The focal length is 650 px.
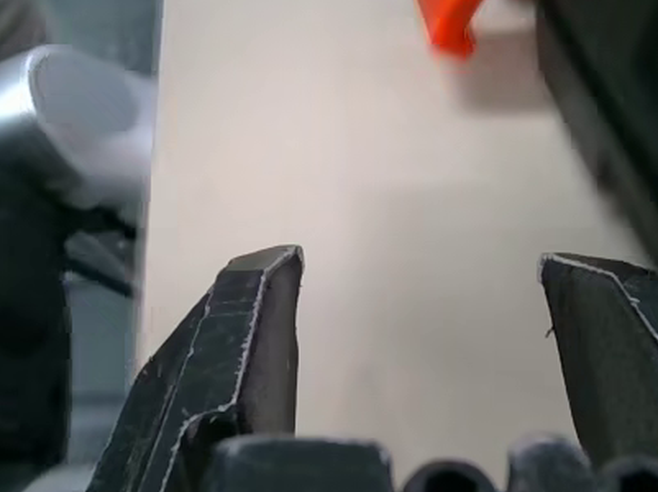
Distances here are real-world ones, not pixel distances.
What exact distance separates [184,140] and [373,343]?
78 millimetres

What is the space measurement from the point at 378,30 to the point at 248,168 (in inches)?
2.11

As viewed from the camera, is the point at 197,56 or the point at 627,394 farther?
the point at 197,56

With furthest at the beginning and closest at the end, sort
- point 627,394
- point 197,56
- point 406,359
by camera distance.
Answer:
1. point 197,56
2. point 406,359
3. point 627,394

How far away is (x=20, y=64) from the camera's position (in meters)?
0.35

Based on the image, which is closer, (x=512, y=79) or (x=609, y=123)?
(x=609, y=123)

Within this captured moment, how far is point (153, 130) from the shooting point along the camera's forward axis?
175mm

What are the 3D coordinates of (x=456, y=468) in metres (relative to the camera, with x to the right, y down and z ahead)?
(0.012, 0.021, 0.061)

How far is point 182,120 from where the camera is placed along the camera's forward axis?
0.17 m

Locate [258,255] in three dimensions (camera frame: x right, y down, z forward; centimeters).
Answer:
(-1.1, 0.1, 10.6)

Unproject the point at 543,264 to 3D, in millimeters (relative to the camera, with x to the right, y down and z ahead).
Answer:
(38, 3, 114)

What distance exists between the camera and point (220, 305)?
0.252 ft

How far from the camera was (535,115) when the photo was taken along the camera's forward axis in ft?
0.50

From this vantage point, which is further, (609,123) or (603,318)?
(609,123)

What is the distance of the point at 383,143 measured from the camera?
15.7 centimetres

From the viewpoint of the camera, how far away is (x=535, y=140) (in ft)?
0.49

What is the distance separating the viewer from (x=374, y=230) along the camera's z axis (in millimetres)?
145

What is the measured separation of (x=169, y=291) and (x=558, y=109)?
10.0 centimetres

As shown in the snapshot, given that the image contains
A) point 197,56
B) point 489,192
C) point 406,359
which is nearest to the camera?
point 406,359

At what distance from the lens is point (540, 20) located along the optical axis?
0.505 ft

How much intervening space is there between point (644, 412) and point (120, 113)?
0.38 m

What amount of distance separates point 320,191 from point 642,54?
0.07 m

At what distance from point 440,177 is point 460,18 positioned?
3.6 cm
